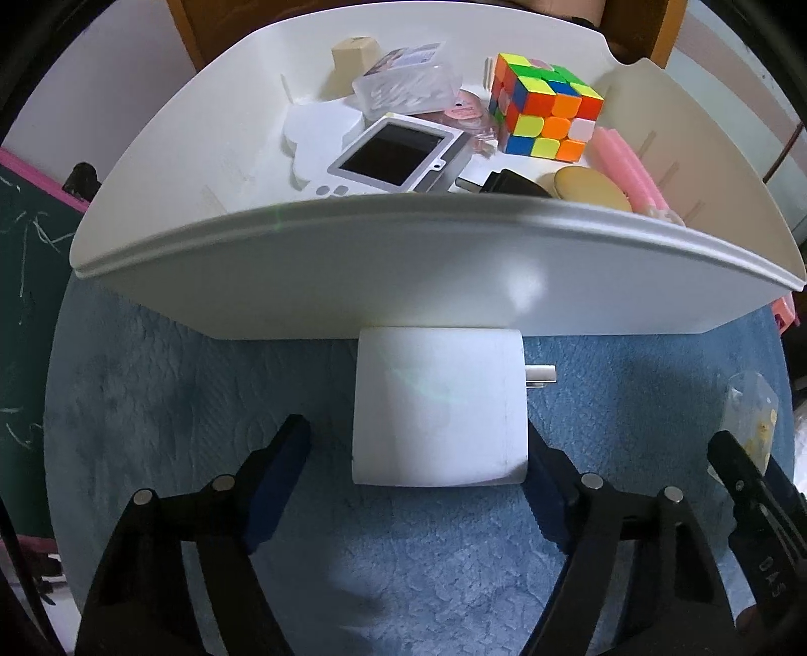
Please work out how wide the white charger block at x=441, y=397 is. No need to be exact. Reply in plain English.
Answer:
5 centimetres wide.
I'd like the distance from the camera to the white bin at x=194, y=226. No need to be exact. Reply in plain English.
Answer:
Maybe 5 centimetres.
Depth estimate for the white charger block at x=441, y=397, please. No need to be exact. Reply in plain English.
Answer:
Around 9 centimetres.
